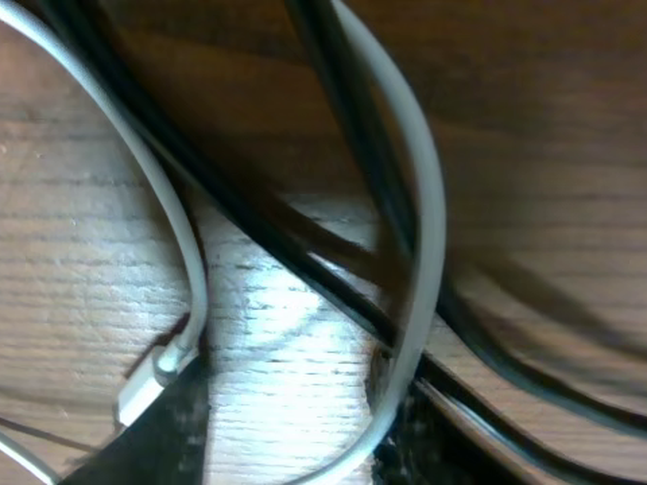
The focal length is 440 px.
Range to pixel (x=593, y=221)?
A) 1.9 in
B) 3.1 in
B
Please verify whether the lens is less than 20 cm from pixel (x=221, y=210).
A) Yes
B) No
A
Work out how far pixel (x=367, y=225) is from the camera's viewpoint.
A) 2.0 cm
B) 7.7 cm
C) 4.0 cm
B
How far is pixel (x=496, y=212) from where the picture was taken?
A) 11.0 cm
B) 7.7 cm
B
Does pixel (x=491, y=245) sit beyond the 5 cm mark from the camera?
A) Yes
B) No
A
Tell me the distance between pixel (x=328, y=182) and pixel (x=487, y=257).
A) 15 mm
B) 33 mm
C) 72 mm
B
